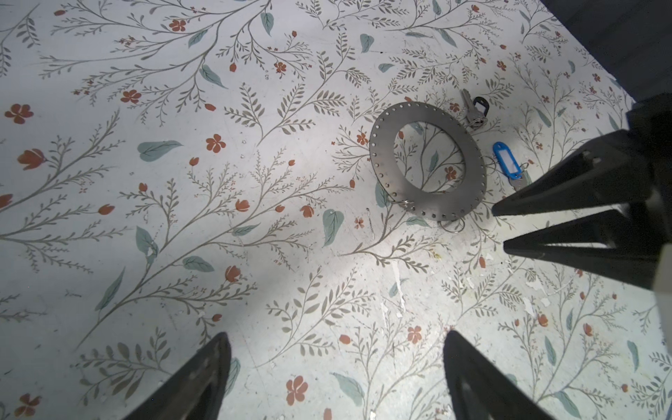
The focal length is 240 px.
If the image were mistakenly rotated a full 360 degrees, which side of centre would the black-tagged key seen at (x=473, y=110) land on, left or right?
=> right
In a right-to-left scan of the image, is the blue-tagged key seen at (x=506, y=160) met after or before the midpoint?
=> before
